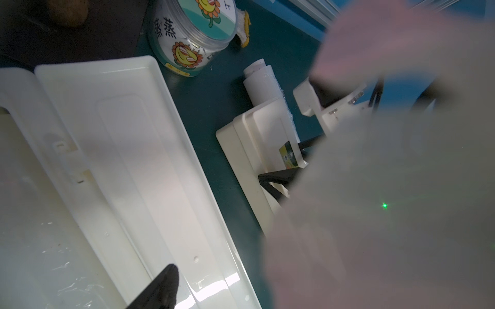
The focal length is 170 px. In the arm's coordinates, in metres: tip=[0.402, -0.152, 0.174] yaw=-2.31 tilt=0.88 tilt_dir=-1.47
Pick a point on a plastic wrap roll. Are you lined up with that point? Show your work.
Plastic wrap roll: at (262, 85)
Where the gripper would land if it went straight down: (185, 234)
Error right in the picture ≈ 0.120 m
Error up in the picture ≈ 0.196 m
Picture right, in the arm's axes = (cos(yaw), sin(yaw)) = (cos(-2.31), sin(-2.31)) = (-0.674, -0.739)
Picture up, in the arm's axes = (-sin(yaw), cos(yaw)) = (0.739, -0.674)
Move = error right · picture right + error up · picture up = 0.120 · (-0.674, -0.739) + 0.196 · (0.739, -0.674) = (0.064, -0.221) m
Goal = tip + move = (0.402, -0.152) + (0.064, -0.221) = (0.466, -0.373) m
Length of the move = √(0.064² + (-0.221)²) = 0.230 m
Lined up (within 0.02 m)? 0.230 ≥ 0.02, so no
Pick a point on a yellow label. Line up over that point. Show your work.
Yellow label: at (169, 66)
Where the gripper would land if it went straight down: (185, 234)
Error right in the picture ≈ -0.012 m
Error up in the picture ≈ 0.190 m
Picture right, in the arm's axes = (cos(yaw), sin(yaw)) = (cos(-2.31), sin(-2.31)) = (-0.674, -0.739)
Picture up, in the arm's axes = (-sin(yaw), cos(yaw)) = (0.739, -0.674)
Move = error right · picture right + error up · picture up = -0.012 · (-0.674, -0.739) + 0.190 · (0.739, -0.674) = (0.148, -0.119) m
Goal = tip + move = (0.402, -0.152) + (0.148, -0.119) = (0.550, -0.271) m
Length of the move = √(0.148² + (-0.119)²) = 0.190 m
Already lined up (within 0.02 m)? 0.190 ≥ 0.02, so no
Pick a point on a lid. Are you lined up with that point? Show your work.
Lid: at (97, 118)
Where the gripper would land if it went straight down: (185, 234)
Error right in the picture ≈ -0.073 m
Error up in the picture ≈ 0.089 m
Picture right, in the arm's axes = (cos(yaw), sin(yaw)) = (cos(-2.31), sin(-2.31)) = (-0.674, -0.739)
Picture up, in the arm's axes = (-sin(yaw), cos(yaw)) = (0.739, -0.674)
Move = error right · picture right + error up · picture up = -0.073 · (-0.674, -0.739) + 0.089 · (0.739, -0.674) = (0.115, -0.006) m
Goal = tip + move = (0.402, -0.152) + (0.115, -0.006) = (0.517, -0.158) m
Length of the move = √(0.115² + (-0.006)²) = 0.115 m
Lined up (within 0.02 m)? 0.115 ≥ 0.02, so no
